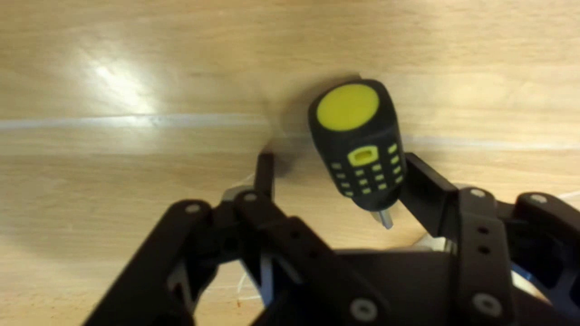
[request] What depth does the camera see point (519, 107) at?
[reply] 14.9cm.
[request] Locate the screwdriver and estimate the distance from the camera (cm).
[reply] (358, 145), 12.4cm
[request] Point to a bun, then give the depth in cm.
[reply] Bun not visible.
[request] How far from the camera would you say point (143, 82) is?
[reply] 14.0cm.
